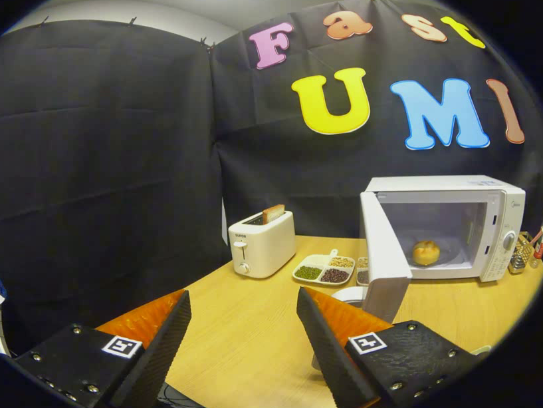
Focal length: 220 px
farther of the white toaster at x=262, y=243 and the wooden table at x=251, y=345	the white toaster
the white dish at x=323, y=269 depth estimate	55.8cm
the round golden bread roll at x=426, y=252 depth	39.3cm
